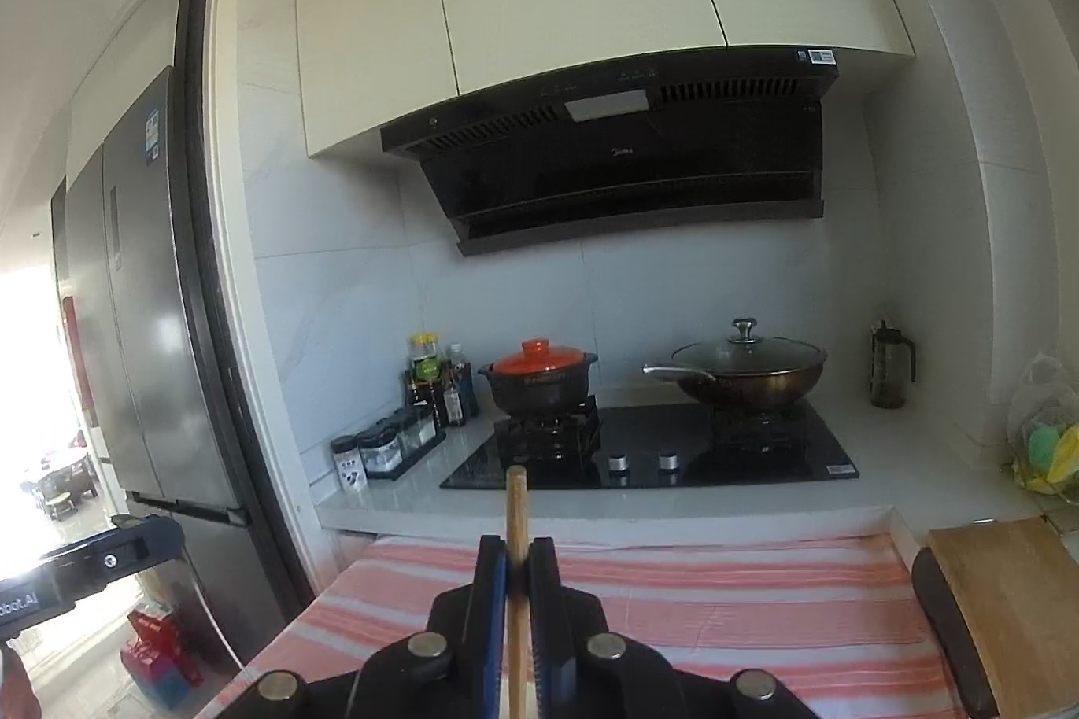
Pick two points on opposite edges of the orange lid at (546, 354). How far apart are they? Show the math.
Real size ~ 17.4 cm
Endpoints: (497, 360), (581, 350)
Apparent size = sqrt((581 - 497)**2 + (360 - 350)**2) = 85 px
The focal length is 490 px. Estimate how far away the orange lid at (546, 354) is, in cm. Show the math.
Depth = focal length * real size / apparent size = 490 * 17.4 / 85 = 100.3 cm
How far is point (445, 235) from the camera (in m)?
1.24
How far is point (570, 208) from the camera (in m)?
1.02
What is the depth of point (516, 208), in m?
1.03
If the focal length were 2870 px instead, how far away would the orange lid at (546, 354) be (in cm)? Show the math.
Depth = focal length * real size / apparent size = 2870 * 17.4 / 85 = 587.5 cm
